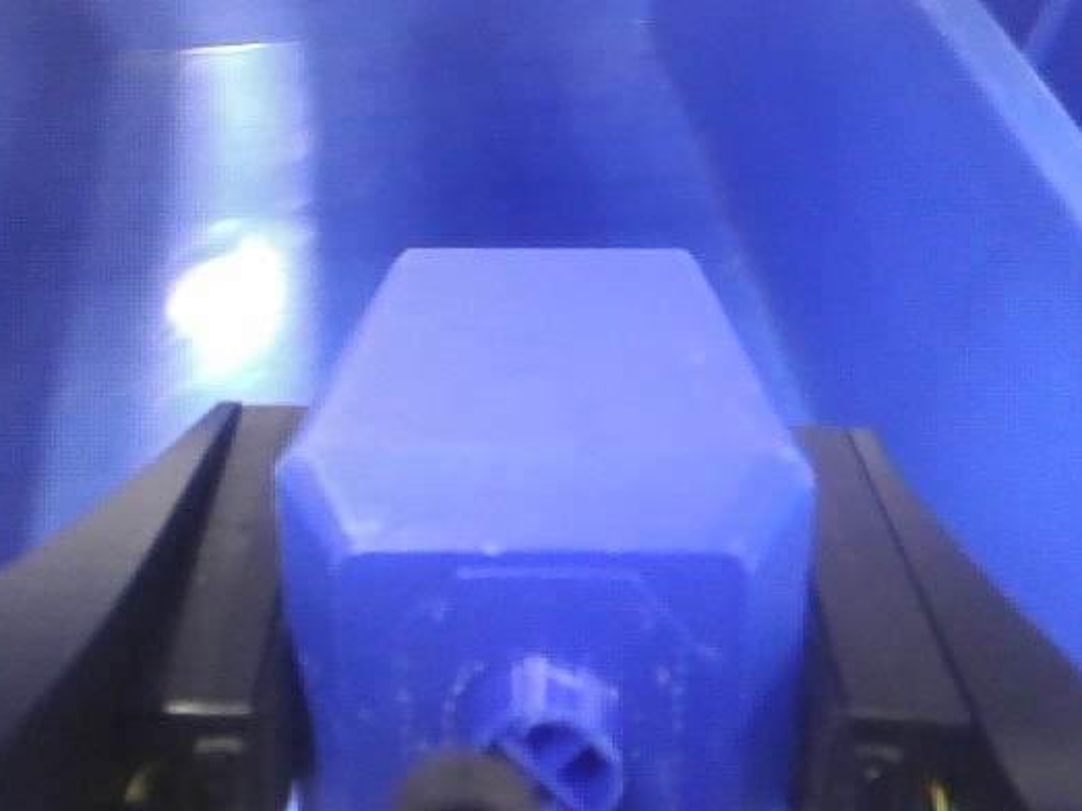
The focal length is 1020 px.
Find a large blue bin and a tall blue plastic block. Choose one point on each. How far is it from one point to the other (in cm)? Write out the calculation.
Large blue bin: pixel (205, 65), depth: about 53.0 cm
Tall blue plastic block: pixel (547, 481), depth: about 7.9 cm
Difference across the image: about 20.3 cm
Depth difference = 53.0 - 7.9 = 45.1 cm
Straight-line distance = sqrt(difference across the image^2 + depth difference^2) = sqrt(20.3^2 + 45.1^2) = 49.5 cm
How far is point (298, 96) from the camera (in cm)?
51.6
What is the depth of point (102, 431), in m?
0.384
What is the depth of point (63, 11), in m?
0.487
